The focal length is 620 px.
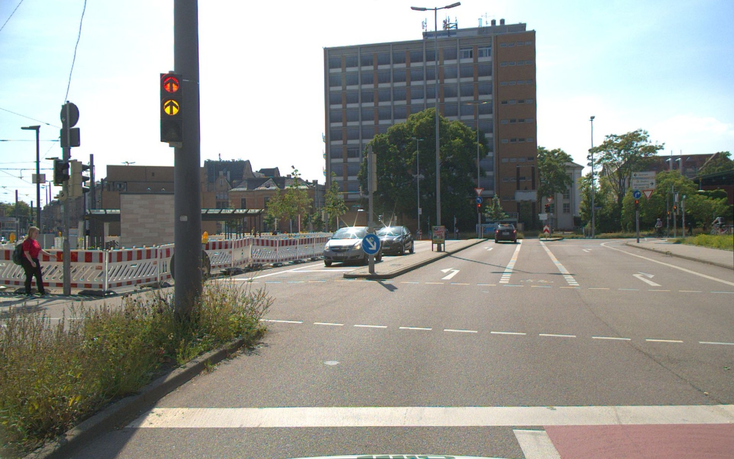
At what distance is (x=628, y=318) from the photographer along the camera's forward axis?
34.0 feet

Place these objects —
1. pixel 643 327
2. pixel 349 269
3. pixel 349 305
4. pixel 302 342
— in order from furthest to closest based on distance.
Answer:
pixel 349 269 > pixel 349 305 > pixel 643 327 > pixel 302 342

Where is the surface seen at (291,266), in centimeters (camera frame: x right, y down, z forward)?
(-325, 156, 2465)

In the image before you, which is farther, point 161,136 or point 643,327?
point 643,327

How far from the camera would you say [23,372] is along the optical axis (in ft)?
14.6

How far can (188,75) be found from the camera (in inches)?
306

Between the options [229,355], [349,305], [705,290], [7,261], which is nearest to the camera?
[229,355]

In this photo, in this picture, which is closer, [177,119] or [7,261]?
[177,119]

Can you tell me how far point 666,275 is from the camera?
18636mm

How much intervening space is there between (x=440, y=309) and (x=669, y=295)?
19.2 feet

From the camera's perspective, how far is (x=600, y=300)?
12.7m

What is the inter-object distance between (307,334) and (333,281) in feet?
27.4

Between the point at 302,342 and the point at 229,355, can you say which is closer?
the point at 229,355

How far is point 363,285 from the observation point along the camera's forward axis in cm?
1583

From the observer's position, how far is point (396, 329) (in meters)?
9.18

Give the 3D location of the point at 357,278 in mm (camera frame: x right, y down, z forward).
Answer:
(-451, 1450, 17898)

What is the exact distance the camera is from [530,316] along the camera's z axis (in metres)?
10.5

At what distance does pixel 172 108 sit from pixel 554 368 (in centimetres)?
531

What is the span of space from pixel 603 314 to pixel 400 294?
460cm

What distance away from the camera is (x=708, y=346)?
798 cm

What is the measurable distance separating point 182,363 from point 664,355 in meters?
5.61

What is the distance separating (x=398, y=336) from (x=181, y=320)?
2964 mm

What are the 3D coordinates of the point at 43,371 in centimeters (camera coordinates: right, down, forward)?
(-230, 97, 431)
